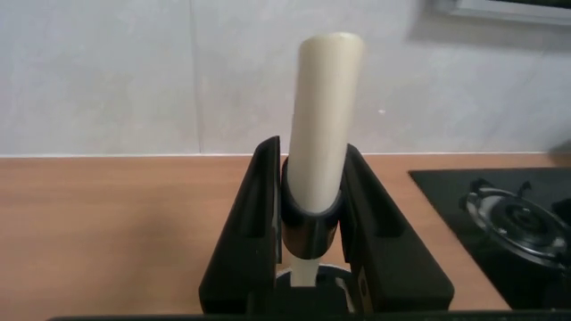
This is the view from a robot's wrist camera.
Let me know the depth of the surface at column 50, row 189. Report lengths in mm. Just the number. 498
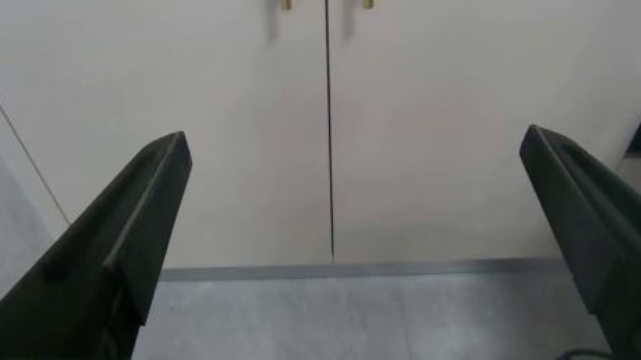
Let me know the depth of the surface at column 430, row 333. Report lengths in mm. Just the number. 799
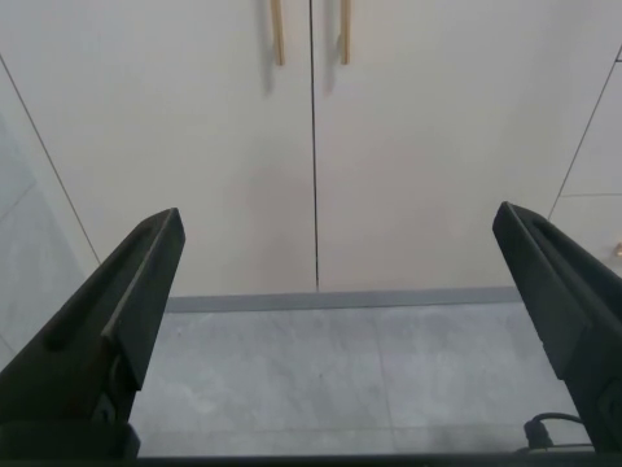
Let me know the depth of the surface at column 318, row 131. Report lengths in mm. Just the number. 612
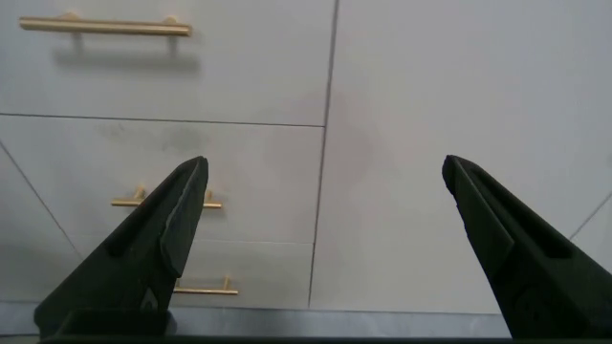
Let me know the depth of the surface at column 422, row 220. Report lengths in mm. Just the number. 497
